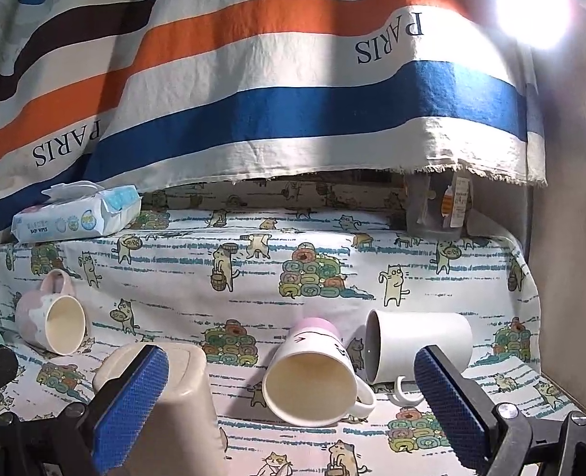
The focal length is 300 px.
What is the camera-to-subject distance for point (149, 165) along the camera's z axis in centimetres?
39.4

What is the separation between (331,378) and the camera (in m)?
0.23

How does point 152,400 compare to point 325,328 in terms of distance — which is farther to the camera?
point 325,328

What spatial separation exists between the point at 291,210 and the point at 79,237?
30.9 centimetres

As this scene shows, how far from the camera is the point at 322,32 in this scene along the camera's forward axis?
0.32 metres

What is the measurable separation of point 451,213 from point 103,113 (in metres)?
0.52

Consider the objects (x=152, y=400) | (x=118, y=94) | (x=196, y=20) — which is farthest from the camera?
(x=118, y=94)

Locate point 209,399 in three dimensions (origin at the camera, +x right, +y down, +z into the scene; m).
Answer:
(-0.048, 0.090, 0.144)

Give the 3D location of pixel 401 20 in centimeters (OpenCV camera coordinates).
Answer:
(11.9, -24.5, 24.8)

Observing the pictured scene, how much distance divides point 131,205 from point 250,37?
0.949 ft

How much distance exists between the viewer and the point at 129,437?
6.5cm

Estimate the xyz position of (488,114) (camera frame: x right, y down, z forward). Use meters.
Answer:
(0.203, -0.134, 0.240)

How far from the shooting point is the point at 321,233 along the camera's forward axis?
339 millimetres

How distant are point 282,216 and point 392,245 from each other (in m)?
0.17

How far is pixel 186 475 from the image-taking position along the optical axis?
12.4 centimetres

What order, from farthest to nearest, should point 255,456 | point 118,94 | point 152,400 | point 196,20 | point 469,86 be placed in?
point 118,94 → point 196,20 → point 469,86 → point 255,456 → point 152,400

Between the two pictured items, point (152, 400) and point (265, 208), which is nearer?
point (152, 400)

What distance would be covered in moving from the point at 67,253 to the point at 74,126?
19.7cm

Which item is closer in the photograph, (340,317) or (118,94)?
(340,317)

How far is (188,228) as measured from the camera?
398mm

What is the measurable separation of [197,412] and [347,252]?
24.1cm

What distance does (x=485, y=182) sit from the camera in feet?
1.28

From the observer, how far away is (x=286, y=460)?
0.592 ft
